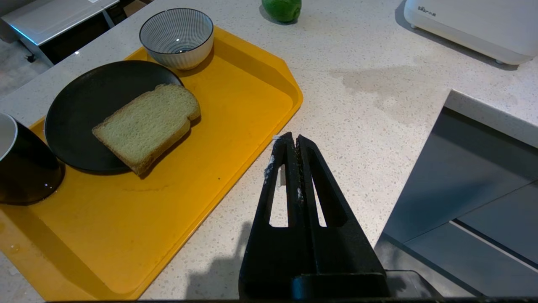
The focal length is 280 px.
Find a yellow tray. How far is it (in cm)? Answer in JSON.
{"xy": [235, 138], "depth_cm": 40.7}
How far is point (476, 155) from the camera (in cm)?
55.0
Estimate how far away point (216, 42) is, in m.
0.48
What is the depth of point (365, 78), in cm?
47.5
